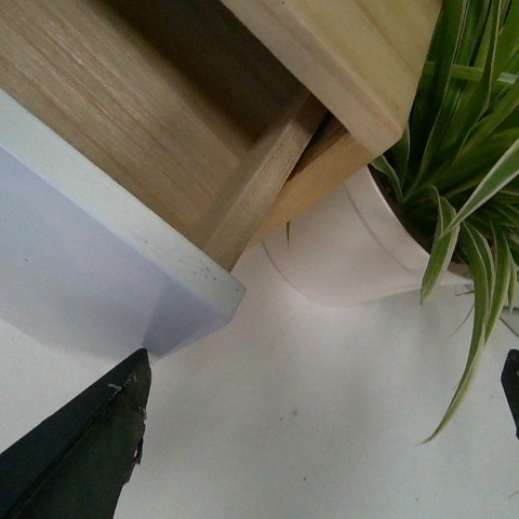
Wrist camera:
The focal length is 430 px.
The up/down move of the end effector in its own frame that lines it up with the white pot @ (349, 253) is 7.0 cm down.
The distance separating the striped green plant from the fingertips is 9.2 cm.
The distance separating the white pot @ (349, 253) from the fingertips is 19.7 cm.
